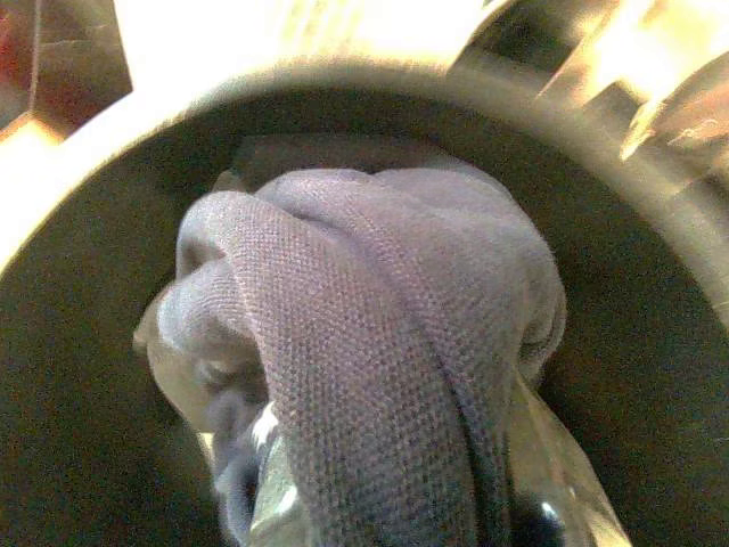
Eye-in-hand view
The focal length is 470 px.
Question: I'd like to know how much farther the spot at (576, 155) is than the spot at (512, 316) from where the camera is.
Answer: 3.6 inches

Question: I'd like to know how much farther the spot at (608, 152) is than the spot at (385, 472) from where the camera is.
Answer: 3.8 inches

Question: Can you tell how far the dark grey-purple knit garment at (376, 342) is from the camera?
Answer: 2.2 inches

